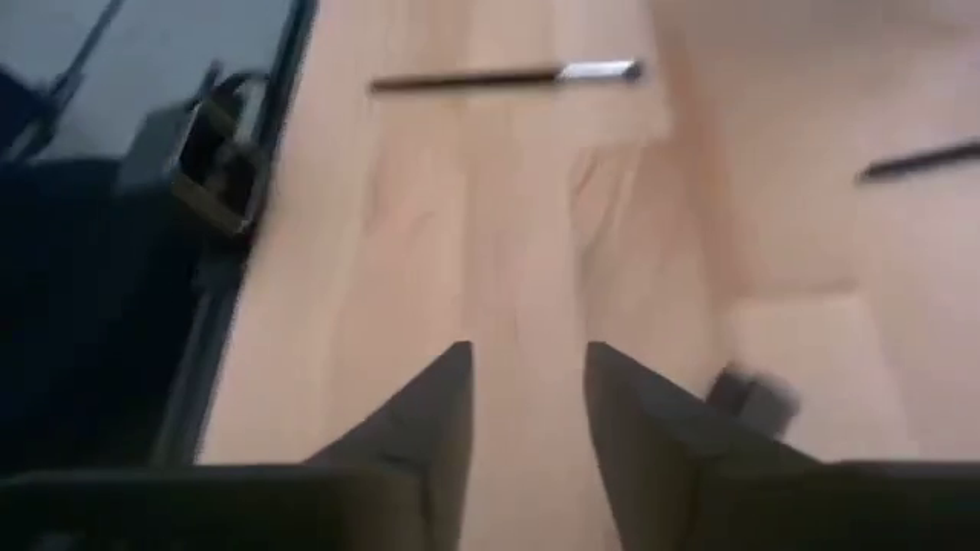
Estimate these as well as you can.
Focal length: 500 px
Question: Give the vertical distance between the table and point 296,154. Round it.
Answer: Its height is 0 centimetres.

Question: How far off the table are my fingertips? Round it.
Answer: The drop is 7 centimetres.

